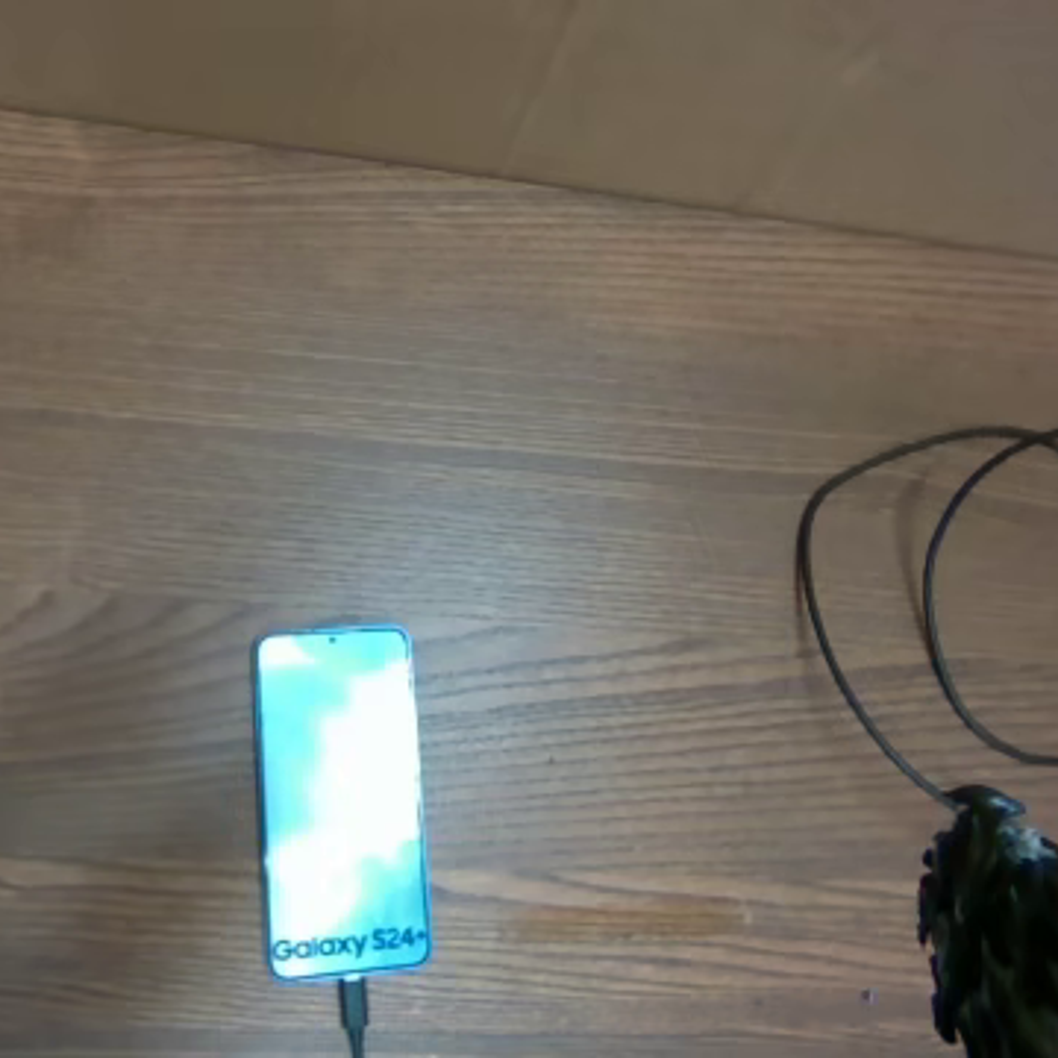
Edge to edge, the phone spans 7 centimeters.
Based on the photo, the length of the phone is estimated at 16 centimeters.
